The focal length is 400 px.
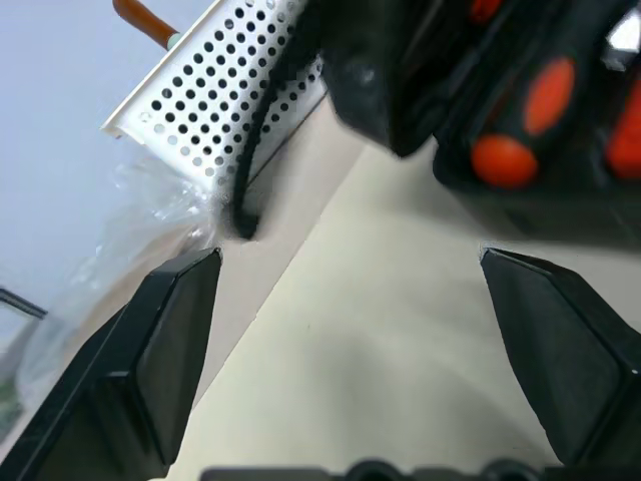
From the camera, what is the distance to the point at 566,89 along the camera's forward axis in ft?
0.426

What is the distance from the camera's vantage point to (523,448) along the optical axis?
9.1 centimetres

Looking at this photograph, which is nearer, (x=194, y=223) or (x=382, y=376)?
(x=382, y=376)

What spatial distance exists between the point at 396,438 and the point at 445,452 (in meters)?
0.017

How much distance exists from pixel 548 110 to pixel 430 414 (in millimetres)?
104

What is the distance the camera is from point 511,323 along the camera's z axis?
9.0 cm

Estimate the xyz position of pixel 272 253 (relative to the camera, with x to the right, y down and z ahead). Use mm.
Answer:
(-31, 7, 264)

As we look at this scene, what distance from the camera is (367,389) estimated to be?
0.443 feet

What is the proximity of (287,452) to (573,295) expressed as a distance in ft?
0.373

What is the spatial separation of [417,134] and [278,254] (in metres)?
0.136

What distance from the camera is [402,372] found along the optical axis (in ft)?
0.422

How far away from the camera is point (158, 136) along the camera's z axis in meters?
0.362

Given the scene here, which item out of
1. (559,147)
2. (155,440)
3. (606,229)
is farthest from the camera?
(559,147)

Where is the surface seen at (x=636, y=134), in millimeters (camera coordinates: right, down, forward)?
(81, -27, 98)

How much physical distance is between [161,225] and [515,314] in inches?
14.62

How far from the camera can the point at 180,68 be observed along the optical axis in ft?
1.175

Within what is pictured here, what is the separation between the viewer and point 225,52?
0.370m

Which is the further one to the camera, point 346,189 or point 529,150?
point 346,189

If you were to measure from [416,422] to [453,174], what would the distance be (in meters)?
0.085

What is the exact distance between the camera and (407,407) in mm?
119

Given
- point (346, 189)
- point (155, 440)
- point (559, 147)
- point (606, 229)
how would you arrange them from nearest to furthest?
point (155, 440) < point (606, 229) < point (559, 147) < point (346, 189)

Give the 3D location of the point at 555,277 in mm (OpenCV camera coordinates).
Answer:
(46, 7, 77)
